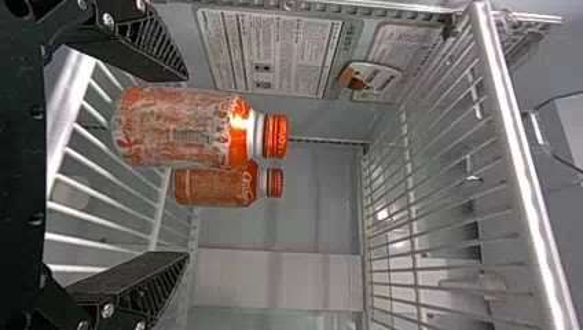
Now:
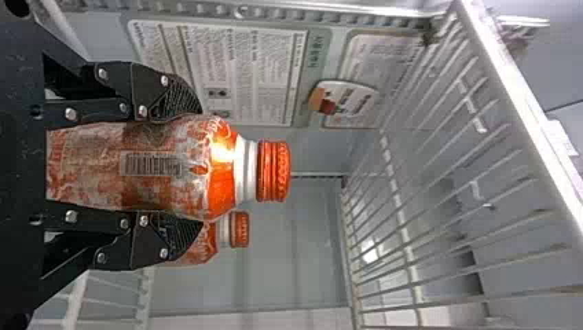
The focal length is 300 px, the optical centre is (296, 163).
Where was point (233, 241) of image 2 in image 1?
[269, 191]
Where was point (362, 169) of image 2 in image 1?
[382, 139]
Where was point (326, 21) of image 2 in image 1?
[359, 14]
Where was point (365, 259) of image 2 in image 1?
[377, 216]
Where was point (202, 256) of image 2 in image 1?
[245, 201]
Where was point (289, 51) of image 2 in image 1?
[326, 36]
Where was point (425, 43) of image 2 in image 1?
[444, 36]
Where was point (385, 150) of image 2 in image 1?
[404, 124]
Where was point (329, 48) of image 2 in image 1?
[360, 36]
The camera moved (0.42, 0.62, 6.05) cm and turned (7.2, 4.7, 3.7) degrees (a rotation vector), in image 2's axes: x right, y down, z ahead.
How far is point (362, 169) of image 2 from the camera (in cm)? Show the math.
In image 1: (382, 139)
Lens distortion: small
Corrected for the turn = (382, 139) rotated by (-7.2, -4.7, -3.7) degrees = (355, 172)
Disparity in x = 355 - 362 = -7 px, too small to triangulate
Depth ≈ 40.3 cm
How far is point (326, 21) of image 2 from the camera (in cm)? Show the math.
In image 1: (359, 14)
Lens distortion: small
Corrected for the turn = (359, 14) rotated by (-7.2, -4.7, -3.7) degrees = (323, 57)
Disparity in y = 57 - 21 = 36 px
Pixels from centre = 57 - 163 = -106 px
Depth = (focal length × move down - pixels from centre × move ahead) / disparity = (300 × 0.62 - (-106) × 6.05) / 36 = (186 - (-641.3)) / 36 = 827.3 / 36 = 23.0 cm
